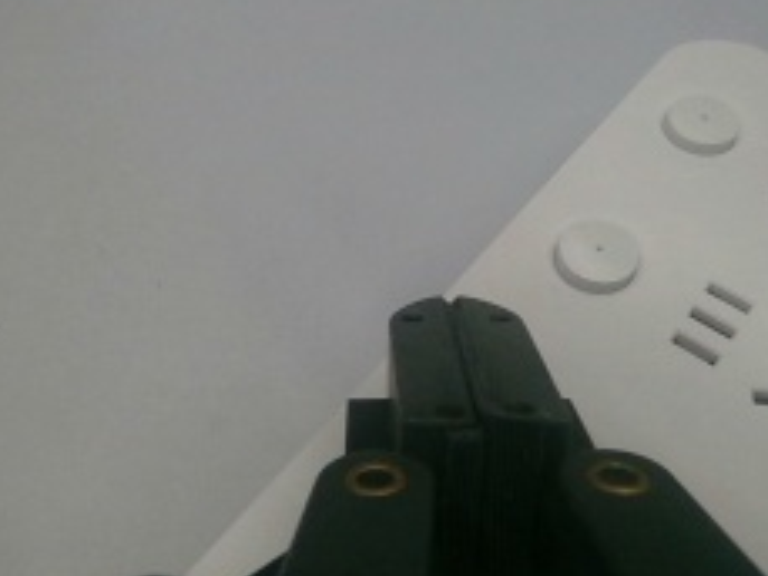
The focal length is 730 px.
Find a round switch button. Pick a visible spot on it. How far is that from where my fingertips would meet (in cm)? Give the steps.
Where the fingertips would meet: at (425, 356), depth ≈ 11.2 cm
Round switch button: at (702, 122), depth ≈ 14.4 cm
Forward = object depth - fingertip depth = 14.4 - 11.2 = 3.2 cm
Right of the fingertips ≈ 5.7 cm
Down from the fingertips ≈ -4.5 cm
Distance = sqrt(forward^2 + right^2 + down^2) = sqrt(3.2^2 + 5.7^2 + (-4.5)^2) = 7.9 cm
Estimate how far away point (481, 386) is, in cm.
7.9
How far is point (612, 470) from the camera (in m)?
0.071
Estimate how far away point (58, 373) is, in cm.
15.4
